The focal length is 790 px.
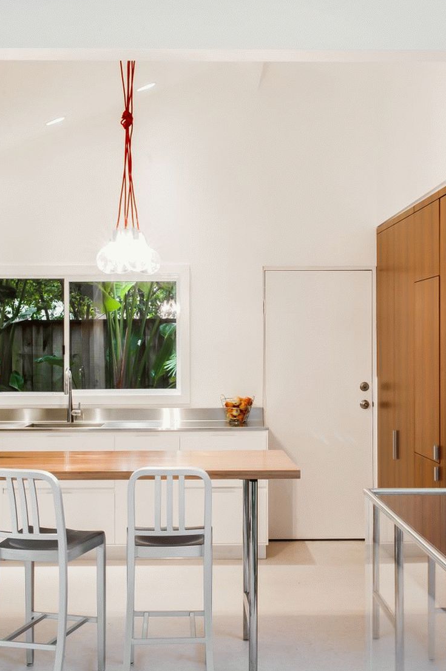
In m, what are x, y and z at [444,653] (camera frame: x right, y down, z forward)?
(0.52, 0.74, 1.86)

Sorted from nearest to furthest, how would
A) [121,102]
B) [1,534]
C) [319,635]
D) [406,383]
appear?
1. [1,534]
2. [319,635]
3. [406,383]
4. [121,102]

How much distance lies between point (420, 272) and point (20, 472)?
262 centimetres

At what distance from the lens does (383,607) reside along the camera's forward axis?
86.9 inches

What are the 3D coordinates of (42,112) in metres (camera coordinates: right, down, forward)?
(-1.32, -1.64, 5.77)

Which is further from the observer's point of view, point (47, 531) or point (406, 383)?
point (406, 383)

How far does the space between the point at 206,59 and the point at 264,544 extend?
3656mm

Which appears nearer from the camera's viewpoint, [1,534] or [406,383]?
[1,534]

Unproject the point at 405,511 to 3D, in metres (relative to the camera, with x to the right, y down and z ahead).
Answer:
(0.50, 0.48, 2.17)

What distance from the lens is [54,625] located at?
14.0 ft

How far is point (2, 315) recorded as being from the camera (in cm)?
604

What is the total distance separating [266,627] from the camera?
4.16 meters

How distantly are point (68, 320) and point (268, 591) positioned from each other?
2.55 meters

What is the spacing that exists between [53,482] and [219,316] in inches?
117

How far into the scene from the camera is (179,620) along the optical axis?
4.35 m

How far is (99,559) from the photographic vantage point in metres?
3.52

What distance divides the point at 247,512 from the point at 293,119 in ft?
11.3

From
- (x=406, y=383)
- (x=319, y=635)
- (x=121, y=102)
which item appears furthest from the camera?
(x=121, y=102)

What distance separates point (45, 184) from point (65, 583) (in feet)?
11.5

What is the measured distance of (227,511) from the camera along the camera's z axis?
5.45 meters

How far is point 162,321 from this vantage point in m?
6.07

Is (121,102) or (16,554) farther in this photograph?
(121,102)

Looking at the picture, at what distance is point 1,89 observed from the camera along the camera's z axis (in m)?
5.54
